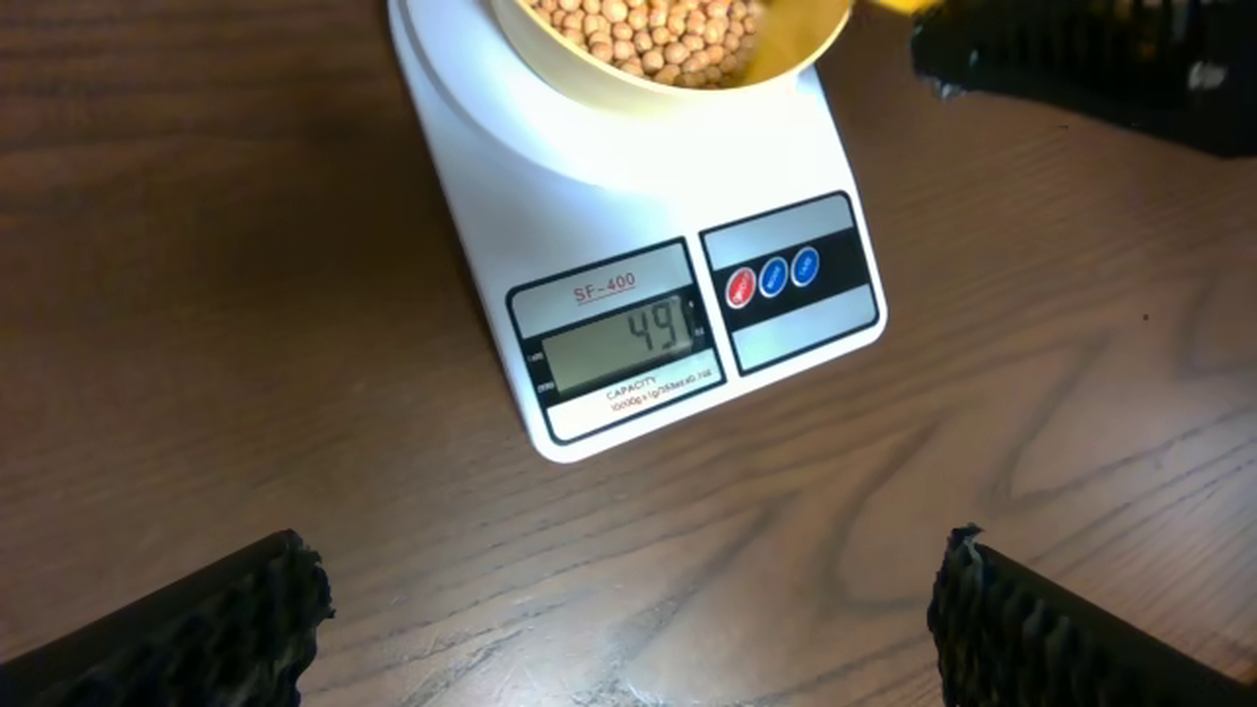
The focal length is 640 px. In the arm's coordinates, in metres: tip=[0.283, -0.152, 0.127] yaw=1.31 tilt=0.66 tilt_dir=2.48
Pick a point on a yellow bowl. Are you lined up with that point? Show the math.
Yellow bowl: pixel (556, 65)
Where the gripper would land if lowered straight down: (517, 504)
Gap right in the picture ≈ -0.002 m
Gap up in the picture ≈ 0.123 m
Picture right, in the arm's axes = (cos(yaw), sin(yaw)) = (cos(1.31), sin(1.31)) = (0.258, 0.966)
Picture up, in the arm's axes = (-sin(yaw), cos(yaw)) = (-0.966, 0.258)
Move = gap right × picture right + gap up × picture up = -0.002 × (0.258, 0.966) + 0.123 × (-0.966, 0.258) = (-0.119, 0.030) m
New position = tip + move = (0.283, -0.152) + (-0.119, 0.030) = (0.164, -0.122) m
Length of the move = √((-0.119)² + 0.030²) = 0.123 m
Lined up (within 0.02 m)? 0.123 ≥ 0.02, so no
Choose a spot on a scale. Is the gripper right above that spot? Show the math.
Scale: pixel (664, 234)
Where the gripper would land if lowered straight down: (517, 504)
Gap right in the picture ≈ 0.045 m
Gap up in the picture ≈ 0.095 m
Picture right, in the arm's axes = (cos(yaw), sin(yaw)) = (cos(1.31), sin(1.31)) = (0.258, 0.966)
Picture up, in the arm's axes = (-sin(yaw), cos(yaw)) = (-0.966, 0.258)
Move = gap right × picture right + gap up × picture up = 0.045 × (0.258, 0.966) + 0.095 × (-0.966, 0.258) = (-0.080, 0.068) m
New position = tip + move = (0.283, -0.152) + (-0.080, 0.068) = (0.203, -0.084) m
Length of the move = √((-0.080)² + 0.068²) = 0.105 m
Lined up (within 0.02 m)? 0.105 ≥ 0.02, so no
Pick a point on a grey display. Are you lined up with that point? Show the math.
Grey display: pixel (635, 336)
Where the gripper would land if lowered straight down: (517, 504)
Gap right in the picture ≈ 0.036 m
Gap up in the picture ≈ 0.058 m
Picture right, in the arm's axes = (cos(yaw), sin(yaw)) = (cos(1.31), sin(1.31)) = (0.258, 0.966)
Picture up, in the arm's axes = (-sin(yaw), cos(yaw)) = (-0.966, 0.258)
Move = gap right × picture right + gap up × picture up = 0.036 × (0.258, 0.966) + 0.058 × (-0.966, 0.258) = (-0.047, 0.050) m
New position = tip + move = (0.283, -0.152) + (-0.047, 0.050) = (0.236, -0.102) m
Length of the move = √((-0.047)² + 0.050²) = 0.069 m
Lined up (within 0.02 m)? 0.069 ≥ 0.02, so no
